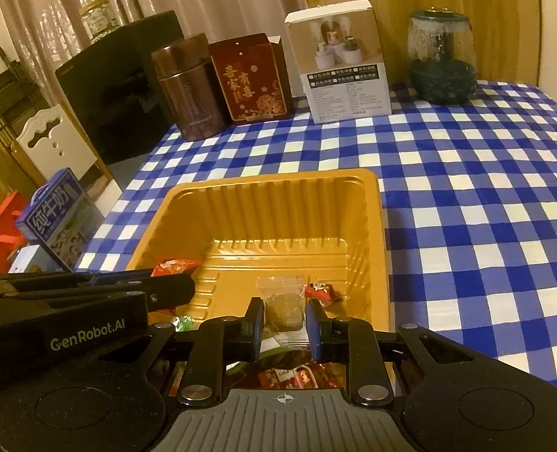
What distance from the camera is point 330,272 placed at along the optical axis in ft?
0.884

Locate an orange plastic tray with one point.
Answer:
[285, 204]

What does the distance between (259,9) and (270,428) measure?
4.859 feet

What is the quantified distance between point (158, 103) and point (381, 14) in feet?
1.859

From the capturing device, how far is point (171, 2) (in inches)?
43.14

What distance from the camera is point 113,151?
0.822 m

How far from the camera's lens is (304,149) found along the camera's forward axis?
1.400ft

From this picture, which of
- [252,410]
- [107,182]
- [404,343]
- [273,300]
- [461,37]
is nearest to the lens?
[252,410]

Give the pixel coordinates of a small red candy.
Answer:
(320, 290)

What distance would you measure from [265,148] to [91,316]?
1.341ft

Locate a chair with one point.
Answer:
[49,145]

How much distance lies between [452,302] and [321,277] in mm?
119

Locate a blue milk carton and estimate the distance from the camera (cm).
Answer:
[59, 214], 68.4 cm

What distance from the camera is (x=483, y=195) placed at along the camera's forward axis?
0.907 ft

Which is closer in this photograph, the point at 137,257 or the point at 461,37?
the point at 137,257

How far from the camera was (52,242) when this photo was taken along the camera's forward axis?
2.149 feet

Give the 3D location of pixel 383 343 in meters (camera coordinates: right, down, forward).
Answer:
(0.032, 0.035, 0.083)

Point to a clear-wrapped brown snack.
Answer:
(283, 302)

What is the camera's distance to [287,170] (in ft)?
1.314

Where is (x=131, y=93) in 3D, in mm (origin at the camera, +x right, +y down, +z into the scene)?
(-390, -352, 673)

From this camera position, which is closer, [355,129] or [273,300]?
[273,300]

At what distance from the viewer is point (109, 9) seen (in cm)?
59.8
